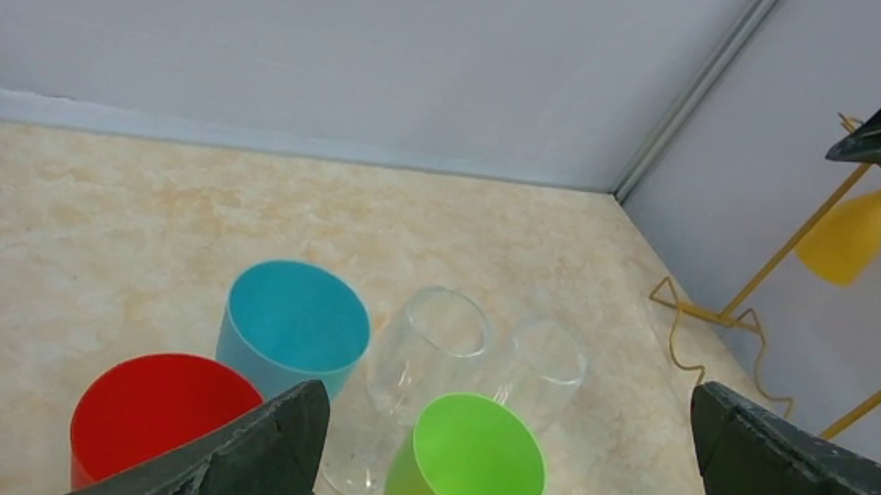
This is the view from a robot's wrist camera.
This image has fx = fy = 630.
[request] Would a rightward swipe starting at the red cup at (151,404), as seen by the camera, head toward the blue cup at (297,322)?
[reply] yes
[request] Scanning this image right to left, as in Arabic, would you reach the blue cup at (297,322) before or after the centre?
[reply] after
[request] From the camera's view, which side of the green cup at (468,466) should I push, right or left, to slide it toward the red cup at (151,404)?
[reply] right
